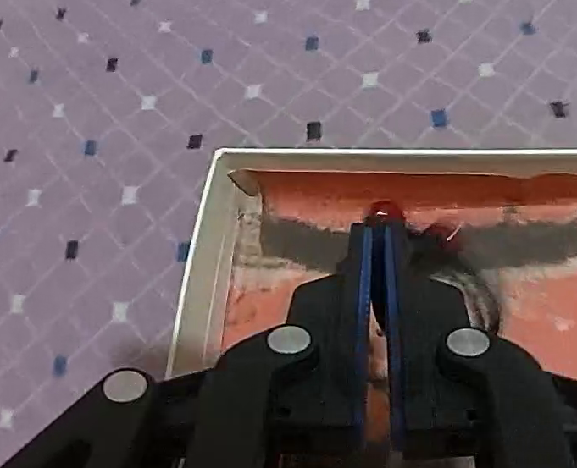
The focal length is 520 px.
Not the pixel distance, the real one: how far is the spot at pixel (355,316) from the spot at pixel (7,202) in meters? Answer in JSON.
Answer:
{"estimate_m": 0.207}
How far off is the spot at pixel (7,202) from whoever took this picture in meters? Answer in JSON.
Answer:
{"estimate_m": 0.233}
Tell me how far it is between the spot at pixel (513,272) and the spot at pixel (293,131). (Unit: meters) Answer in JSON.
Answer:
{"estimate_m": 0.107}
